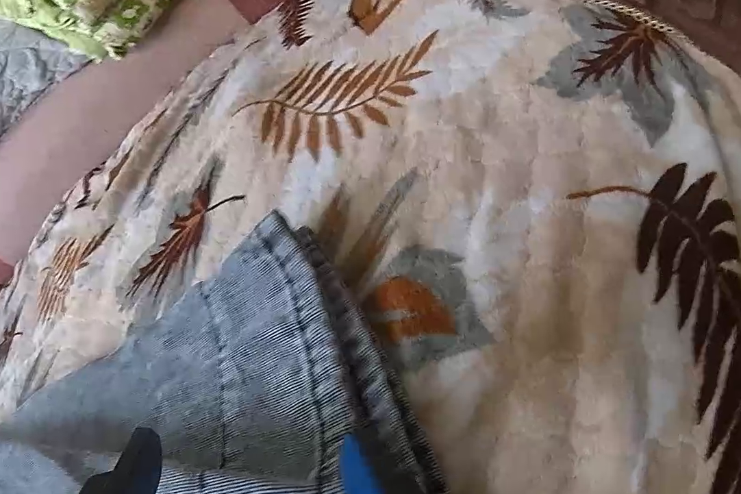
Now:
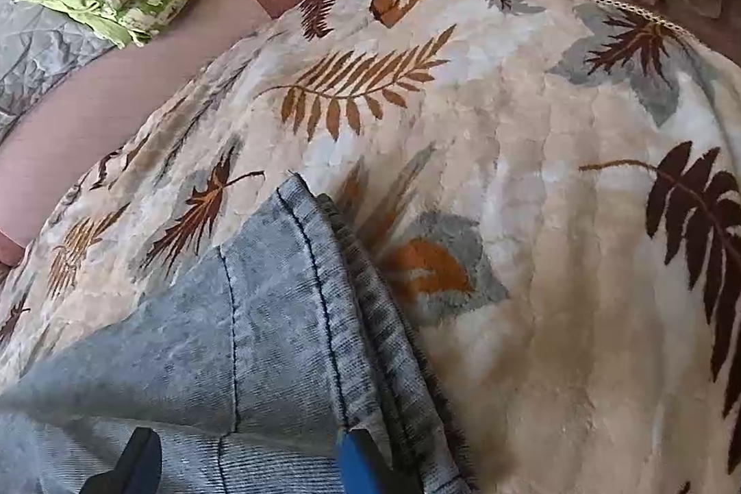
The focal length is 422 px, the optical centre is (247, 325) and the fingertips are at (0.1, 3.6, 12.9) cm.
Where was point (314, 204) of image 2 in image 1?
[293, 243]
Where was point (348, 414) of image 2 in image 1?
[329, 461]
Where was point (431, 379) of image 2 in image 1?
[413, 428]
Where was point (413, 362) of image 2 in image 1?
[396, 410]
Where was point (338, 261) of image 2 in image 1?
[320, 304]
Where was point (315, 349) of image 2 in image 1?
[299, 396]
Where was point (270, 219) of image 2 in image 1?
[250, 258]
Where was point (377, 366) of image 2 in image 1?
[361, 414]
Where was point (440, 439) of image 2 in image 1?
[421, 486]
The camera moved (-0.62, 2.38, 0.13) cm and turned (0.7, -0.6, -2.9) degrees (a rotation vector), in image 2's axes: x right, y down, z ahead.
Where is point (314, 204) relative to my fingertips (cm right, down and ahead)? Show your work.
In image 1: (293, 243)
Lens distortion: small
With the camera's turn undone = (293, 243) rotated by (-0.7, 0.6, 2.9) degrees = (301, 251)
Parallax in y = 251 - 204 = 47 px
Pixels from centre = 251 - 325 = -74 px
Depth = (focal length * move down - pixels from centre * move ahead) / parallax = (422 * 2.38 - (-74) * 0.13) / 47 = (1004.36 - (-9.62)) / 47 = 1013.98 / 47 = 21.6 cm
Right of the camera ≈ 3.5 cm
Down from the camera ≈ -6.4 cm
Offset = (right, down, depth) - fingertips = (3.5, -6.4, 21.6) - (0.1, 3.6, 12.9) = (3.4, -10.0, 8.7) cm
Between the fingers? no
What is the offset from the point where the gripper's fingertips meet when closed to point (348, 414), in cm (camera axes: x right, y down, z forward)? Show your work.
In image 1: (329, 461)
Lens distortion: too large to triangulate
Estimated depth ≈ 15.1 cm
Right of the camera ≈ 3.8 cm
Down from the camera ≈ 3.3 cm
Offset = (right, down, depth) - fingertips = (3.8, 3.3, 15.1) - (0.1, 3.6, 12.9) = (3.7, -0.3, 2.2) cm
Between the fingers? no
